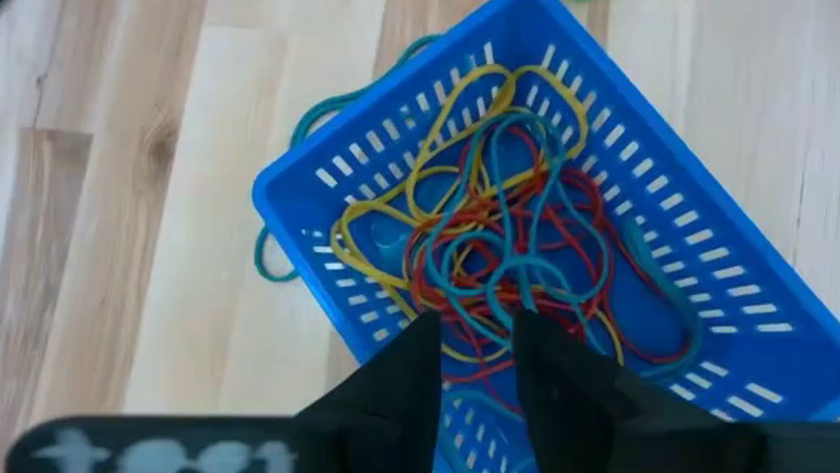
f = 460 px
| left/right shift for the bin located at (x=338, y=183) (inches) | 2 left |
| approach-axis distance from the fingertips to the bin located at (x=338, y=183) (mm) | 69 |
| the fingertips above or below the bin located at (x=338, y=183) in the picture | below |
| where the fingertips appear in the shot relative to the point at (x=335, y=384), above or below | above |
